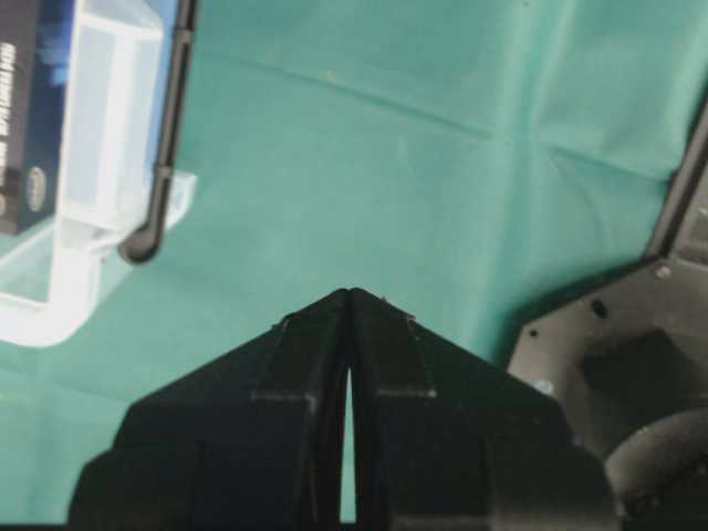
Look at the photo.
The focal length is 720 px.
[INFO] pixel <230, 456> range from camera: 3.1 inches
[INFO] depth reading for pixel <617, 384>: 16.8 inches
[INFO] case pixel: <110, 121>
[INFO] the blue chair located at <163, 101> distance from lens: blue chair not found
